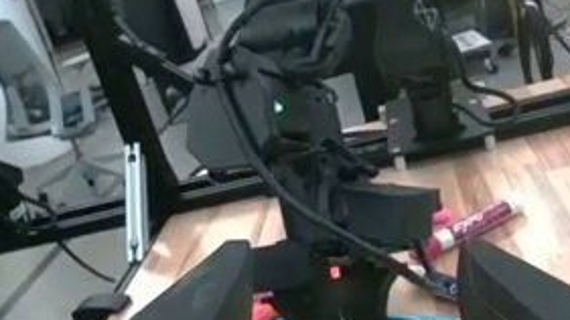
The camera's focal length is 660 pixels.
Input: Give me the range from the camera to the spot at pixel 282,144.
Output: 42.0 cm.
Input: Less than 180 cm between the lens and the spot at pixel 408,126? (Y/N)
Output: Y.
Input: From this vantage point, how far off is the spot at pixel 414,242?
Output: 43.5 cm.
